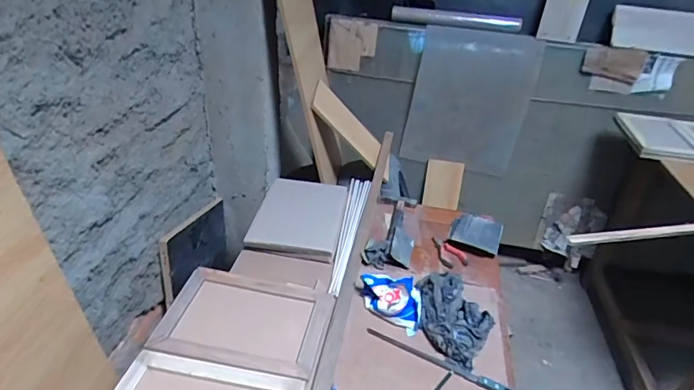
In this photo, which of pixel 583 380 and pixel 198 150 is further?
pixel 583 380

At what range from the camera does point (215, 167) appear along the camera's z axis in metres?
1.487

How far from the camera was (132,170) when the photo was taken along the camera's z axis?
3.565 ft

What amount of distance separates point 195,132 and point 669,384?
2.008 meters

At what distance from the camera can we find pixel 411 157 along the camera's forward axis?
2061 millimetres

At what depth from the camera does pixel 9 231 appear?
730 mm

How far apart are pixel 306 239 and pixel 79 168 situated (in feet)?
2.181

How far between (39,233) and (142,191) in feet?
1.172

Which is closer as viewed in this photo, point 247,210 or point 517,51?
point 247,210

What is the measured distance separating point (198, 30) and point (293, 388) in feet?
3.184

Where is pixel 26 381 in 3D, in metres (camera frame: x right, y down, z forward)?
(-0.561, 0.326, 0.788)

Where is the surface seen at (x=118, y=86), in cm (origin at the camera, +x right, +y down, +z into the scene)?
(-51.0, -24.2, 100.3)

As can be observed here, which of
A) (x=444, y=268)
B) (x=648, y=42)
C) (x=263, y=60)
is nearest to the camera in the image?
(x=444, y=268)

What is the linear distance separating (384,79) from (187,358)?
1414mm

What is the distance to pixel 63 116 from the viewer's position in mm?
855

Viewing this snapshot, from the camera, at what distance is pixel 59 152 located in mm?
856

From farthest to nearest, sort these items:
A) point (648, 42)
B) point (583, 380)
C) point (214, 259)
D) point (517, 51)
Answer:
point (648, 42)
point (517, 51)
point (583, 380)
point (214, 259)

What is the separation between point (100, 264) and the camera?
1.024 meters

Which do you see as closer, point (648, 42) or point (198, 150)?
point (198, 150)

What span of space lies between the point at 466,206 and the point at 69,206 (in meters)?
1.683

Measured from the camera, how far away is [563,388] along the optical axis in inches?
65.27

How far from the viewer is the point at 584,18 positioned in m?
2.012

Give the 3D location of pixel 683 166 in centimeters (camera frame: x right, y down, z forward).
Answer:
(119.7, -10.1, 159.8)
